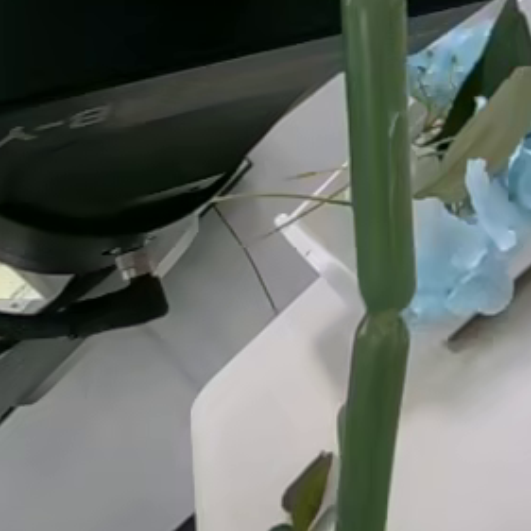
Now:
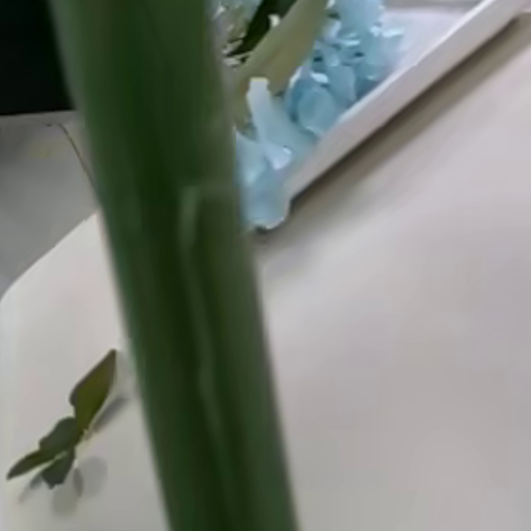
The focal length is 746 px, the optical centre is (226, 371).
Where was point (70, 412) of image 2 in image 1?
[285, 518]
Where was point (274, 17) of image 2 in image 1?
[480, 99]
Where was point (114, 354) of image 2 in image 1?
[327, 458]
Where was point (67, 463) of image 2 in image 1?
out of view
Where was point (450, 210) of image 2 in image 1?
out of view
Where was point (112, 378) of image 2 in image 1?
[325, 484]
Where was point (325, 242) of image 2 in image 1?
out of view
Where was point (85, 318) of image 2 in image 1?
[287, 418]
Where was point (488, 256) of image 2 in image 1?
out of view
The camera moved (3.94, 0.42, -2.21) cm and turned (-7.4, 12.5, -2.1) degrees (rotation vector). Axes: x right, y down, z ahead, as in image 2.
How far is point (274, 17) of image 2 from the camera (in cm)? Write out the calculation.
Same point in image 1: (480, 99)
Lens distortion: small
With the camera's turn undone = (480, 99) rotated by (7.4, -12.5, 2.1) degrees = (329, 8)
Disparity in x = 329 - 274 = 55 px
Pixels from centre = 329 - 226 = 103 px
Depth = (focal length * move right - pixels from centre * move ahead) / disparity = (746 * 3.94 - 103 * (-2.21)) / 55 = (2939.24 - (-227.63)) / 55 = 3166.87 / 55 = 57.6 cm
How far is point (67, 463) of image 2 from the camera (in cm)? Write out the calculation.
Same point in image 1: out of view, so can't triangulate
Depth ≈ 50.6 cm
